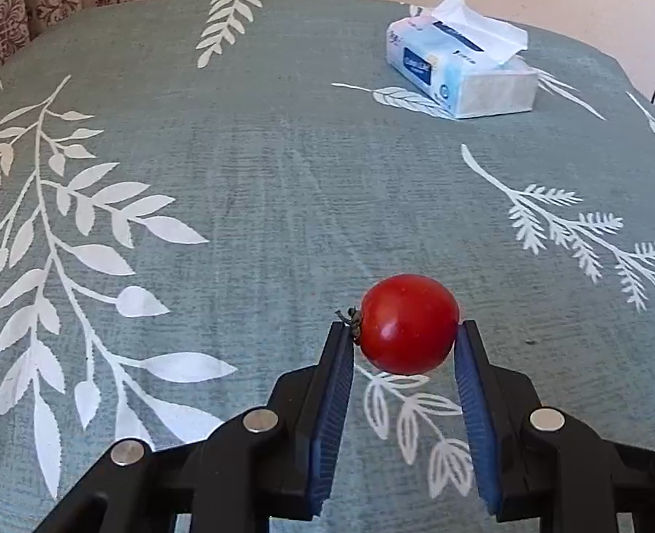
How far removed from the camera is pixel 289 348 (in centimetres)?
19.7

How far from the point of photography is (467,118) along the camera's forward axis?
1.124 ft

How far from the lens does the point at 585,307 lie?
215 mm

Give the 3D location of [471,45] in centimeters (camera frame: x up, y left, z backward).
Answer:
(18.9, -11.9, -33.8)

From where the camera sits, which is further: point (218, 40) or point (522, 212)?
point (218, 40)

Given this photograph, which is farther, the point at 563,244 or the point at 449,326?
the point at 563,244

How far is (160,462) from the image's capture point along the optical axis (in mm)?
81

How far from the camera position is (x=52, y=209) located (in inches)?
9.56

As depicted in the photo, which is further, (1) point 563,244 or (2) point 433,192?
(2) point 433,192

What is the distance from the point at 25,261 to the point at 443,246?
0.239 meters

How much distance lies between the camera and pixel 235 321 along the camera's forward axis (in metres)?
0.204

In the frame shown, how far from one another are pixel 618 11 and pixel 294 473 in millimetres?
1439

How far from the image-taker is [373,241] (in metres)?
0.245

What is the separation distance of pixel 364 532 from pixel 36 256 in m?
0.214

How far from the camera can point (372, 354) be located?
0.396ft

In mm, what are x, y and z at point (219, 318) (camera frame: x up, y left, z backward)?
(-24, 50, -205)

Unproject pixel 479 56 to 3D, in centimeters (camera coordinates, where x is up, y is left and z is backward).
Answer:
(17.2, -12.0, -32.4)

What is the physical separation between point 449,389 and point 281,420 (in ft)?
0.391

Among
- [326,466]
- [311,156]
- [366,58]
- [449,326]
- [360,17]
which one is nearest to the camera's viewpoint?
[326,466]

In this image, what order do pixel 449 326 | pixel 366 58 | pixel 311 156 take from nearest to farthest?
pixel 449 326 < pixel 311 156 < pixel 366 58

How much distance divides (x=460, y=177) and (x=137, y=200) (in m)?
0.208

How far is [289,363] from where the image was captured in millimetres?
191

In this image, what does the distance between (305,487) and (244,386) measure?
0.114 m
